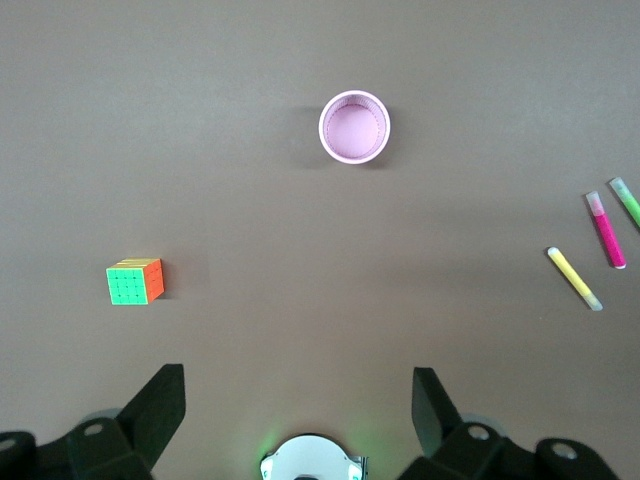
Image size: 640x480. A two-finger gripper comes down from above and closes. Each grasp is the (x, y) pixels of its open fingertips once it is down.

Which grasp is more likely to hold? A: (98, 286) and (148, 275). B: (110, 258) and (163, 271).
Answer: B

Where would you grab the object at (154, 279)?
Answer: [[117, 260], [154, 303]]

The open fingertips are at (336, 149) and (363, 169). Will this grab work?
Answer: No

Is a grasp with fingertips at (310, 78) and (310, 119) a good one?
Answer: No

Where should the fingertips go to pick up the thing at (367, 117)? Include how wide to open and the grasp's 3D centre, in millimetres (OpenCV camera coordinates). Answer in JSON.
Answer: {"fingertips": [[373, 91], [377, 161]], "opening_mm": 90, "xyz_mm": [70, -155, 513]}

